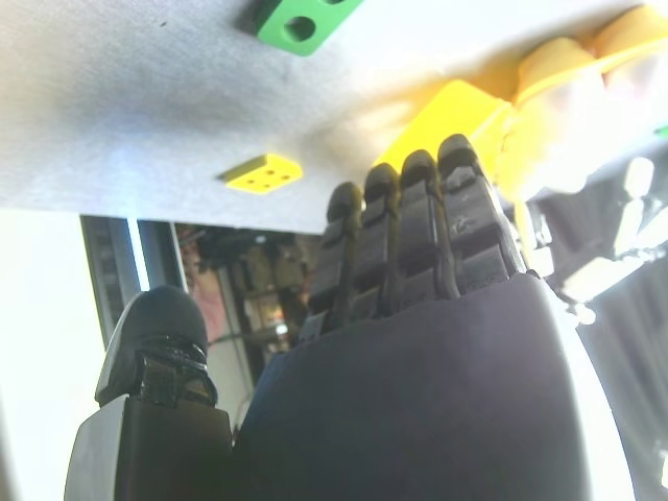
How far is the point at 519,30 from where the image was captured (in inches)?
6.63

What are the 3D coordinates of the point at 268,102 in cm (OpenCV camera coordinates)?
(-4.5, -8.3, 17.3)

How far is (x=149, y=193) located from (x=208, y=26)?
14.6 centimetres

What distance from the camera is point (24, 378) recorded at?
316mm

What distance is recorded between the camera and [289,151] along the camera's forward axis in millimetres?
231

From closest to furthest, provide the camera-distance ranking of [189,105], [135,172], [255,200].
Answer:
[189,105]
[135,172]
[255,200]

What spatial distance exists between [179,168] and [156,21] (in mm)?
109

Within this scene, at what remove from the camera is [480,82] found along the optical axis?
0.206m

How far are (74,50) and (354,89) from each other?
0.388 feet

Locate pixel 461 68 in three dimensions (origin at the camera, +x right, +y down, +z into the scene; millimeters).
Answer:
(57, -109, 188)

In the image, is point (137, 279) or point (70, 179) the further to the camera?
point (137, 279)

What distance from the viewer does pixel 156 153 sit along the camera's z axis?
0.622 feet

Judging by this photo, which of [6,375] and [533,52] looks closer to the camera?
[533,52]

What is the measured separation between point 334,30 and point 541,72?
115 millimetres

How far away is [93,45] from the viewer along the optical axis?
114 millimetres

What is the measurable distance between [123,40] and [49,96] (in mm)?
43

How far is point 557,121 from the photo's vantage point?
0.600ft

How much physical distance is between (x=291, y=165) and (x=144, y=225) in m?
0.257

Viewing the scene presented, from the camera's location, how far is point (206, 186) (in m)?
0.246

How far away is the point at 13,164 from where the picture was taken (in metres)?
0.162

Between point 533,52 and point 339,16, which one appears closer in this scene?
point 339,16

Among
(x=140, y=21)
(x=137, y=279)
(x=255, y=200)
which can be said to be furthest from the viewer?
(x=137, y=279)

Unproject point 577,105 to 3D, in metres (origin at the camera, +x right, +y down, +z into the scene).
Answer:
(0.114, -0.084, 0.177)
